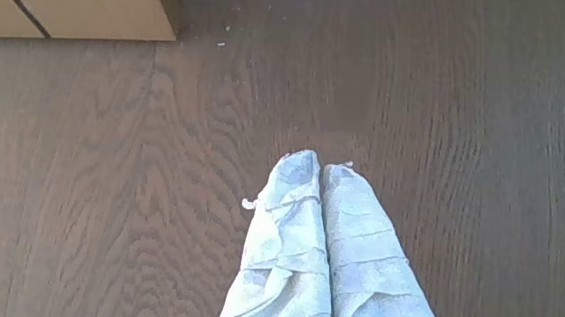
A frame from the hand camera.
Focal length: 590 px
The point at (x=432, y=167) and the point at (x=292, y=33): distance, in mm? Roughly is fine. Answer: approximately 228mm
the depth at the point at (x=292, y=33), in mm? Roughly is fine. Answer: approximately 723mm
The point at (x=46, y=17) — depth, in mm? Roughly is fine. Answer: approximately 656mm
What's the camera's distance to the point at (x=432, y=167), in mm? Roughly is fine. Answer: approximately 677mm
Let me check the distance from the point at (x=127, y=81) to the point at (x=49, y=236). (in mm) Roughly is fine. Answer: approximately 202mm
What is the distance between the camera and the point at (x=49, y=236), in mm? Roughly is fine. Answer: approximately 649mm
